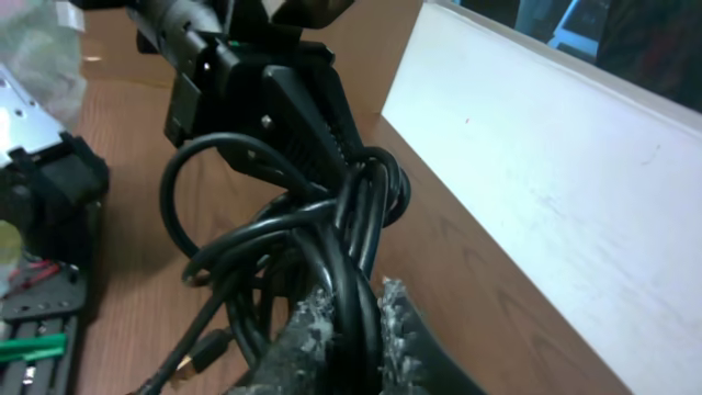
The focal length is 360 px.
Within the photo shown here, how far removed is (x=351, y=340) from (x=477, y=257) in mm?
710

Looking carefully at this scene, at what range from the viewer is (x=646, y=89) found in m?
0.582

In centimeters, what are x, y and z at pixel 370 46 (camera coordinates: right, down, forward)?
(6.4, -42.6, 101.3)

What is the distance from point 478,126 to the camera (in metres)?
0.835

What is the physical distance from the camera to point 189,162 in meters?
0.694

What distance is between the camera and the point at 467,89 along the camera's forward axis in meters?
0.868

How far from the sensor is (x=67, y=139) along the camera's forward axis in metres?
0.373

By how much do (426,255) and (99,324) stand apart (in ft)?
1.690

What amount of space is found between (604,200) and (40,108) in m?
0.796

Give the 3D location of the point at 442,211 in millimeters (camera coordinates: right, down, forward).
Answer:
(217, 35, 817)

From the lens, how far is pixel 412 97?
1.052 metres

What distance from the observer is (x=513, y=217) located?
750mm

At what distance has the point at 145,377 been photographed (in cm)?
38.1

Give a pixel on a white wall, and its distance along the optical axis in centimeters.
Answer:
[548, 143], 68.3 centimeters

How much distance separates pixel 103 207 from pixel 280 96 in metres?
0.513

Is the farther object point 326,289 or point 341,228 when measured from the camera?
point 341,228

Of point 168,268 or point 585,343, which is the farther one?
point 585,343

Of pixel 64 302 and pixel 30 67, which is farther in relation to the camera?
pixel 30 67
